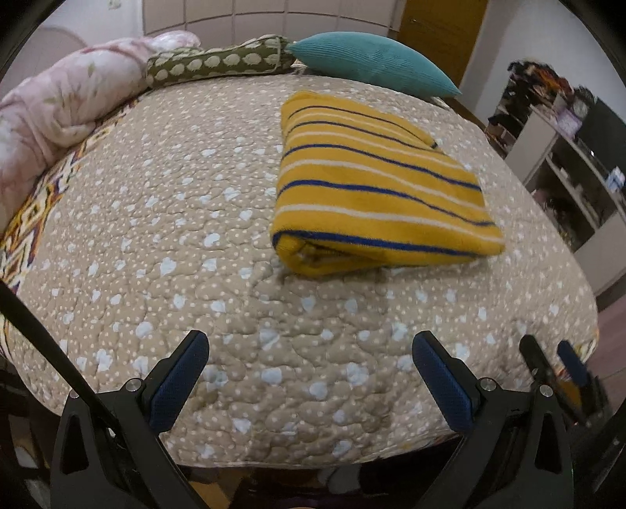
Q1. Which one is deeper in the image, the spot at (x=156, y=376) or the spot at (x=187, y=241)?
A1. spot at (x=187, y=241)

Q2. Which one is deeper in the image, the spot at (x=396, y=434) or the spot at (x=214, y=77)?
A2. spot at (x=214, y=77)

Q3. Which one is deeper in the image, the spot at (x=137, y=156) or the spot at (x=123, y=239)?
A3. spot at (x=137, y=156)

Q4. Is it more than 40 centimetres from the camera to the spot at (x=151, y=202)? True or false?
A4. False.

